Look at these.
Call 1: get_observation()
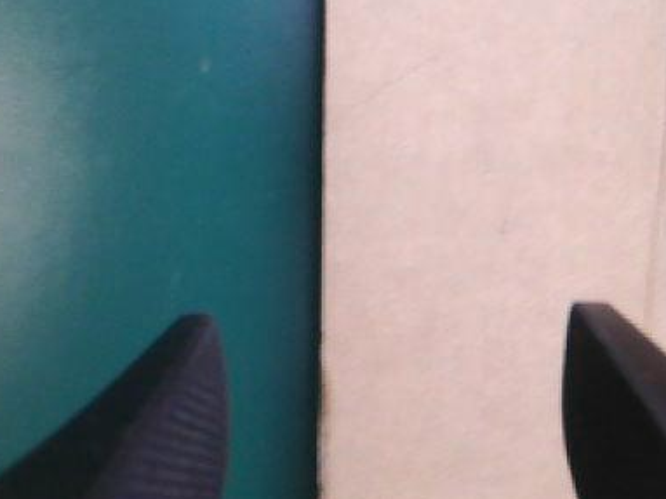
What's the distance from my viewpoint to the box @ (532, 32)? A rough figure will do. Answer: About 23 centimeters
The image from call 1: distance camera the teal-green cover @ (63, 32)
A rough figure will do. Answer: About 23 centimeters
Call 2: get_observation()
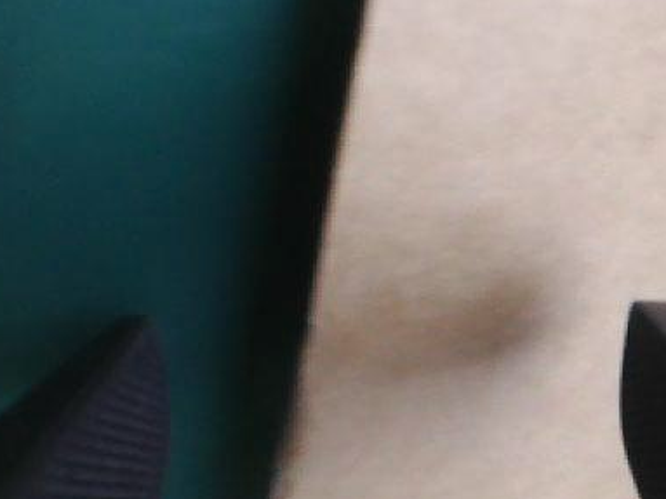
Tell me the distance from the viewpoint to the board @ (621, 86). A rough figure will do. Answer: About 12 centimeters
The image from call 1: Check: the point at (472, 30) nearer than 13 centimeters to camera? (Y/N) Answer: N
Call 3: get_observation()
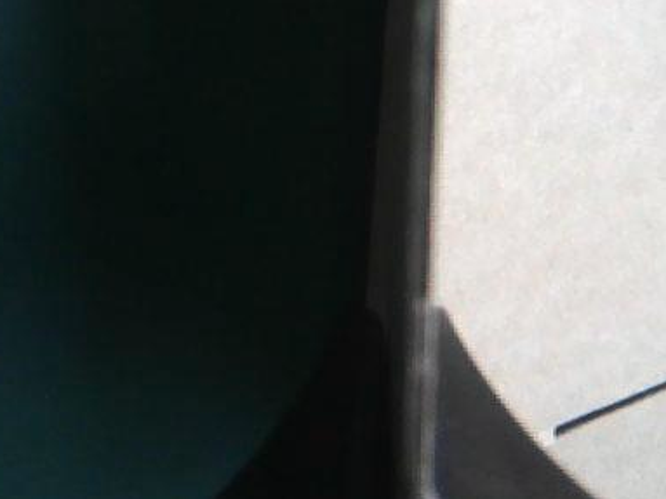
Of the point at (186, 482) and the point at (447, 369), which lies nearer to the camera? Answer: The point at (447, 369)
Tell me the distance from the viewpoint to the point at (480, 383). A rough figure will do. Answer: About 10 centimeters
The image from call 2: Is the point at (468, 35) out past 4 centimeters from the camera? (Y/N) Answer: Y
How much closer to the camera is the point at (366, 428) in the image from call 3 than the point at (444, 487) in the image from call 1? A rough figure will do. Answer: 18 centimeters
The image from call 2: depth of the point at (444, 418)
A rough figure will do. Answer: About 15 centimeters
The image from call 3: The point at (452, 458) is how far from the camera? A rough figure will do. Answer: About 8 centimeters
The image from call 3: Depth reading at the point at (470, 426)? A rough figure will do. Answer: About 9 centimeters
